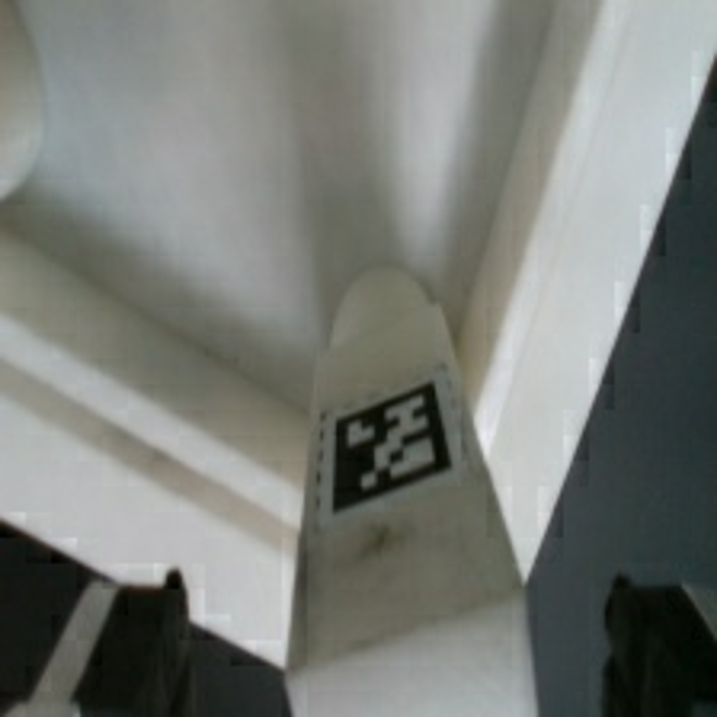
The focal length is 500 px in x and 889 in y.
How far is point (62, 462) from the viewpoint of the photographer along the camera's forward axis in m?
0.130

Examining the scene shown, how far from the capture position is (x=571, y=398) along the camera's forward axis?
0.132 metres

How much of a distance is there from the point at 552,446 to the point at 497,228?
0.122ft

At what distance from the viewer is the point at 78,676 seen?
6.8 centimetres

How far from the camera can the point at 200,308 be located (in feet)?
0.495

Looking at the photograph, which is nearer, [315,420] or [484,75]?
[315,420]

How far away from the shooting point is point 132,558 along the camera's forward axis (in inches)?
5.33

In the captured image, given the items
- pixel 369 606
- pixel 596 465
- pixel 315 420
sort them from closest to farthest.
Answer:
1. pixel 369 606
2. pixel 315 420
3. pixel 596 465

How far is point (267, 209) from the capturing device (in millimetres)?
146

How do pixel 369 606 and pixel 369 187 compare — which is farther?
pixel 369 187

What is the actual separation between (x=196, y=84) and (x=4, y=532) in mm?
105

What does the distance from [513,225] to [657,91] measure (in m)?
0.036

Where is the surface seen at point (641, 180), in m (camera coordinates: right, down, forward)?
(0.066, -0.023, 0.121)

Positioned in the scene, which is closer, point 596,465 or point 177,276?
point 177,276

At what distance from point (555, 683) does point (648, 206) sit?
112mm

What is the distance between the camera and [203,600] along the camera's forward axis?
13.9 cm

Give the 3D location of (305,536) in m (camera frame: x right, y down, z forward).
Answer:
(-0.010, 0.017, 0.084)

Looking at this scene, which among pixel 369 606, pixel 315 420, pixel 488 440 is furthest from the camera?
pixel 488 440

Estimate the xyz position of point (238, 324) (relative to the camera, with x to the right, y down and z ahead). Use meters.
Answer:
(-0.038, -0.005, 0.153)

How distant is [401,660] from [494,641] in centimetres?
1.2

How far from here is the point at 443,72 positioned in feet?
0.460

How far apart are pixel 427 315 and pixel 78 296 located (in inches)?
3.77

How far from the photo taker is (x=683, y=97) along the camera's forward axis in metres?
0.117
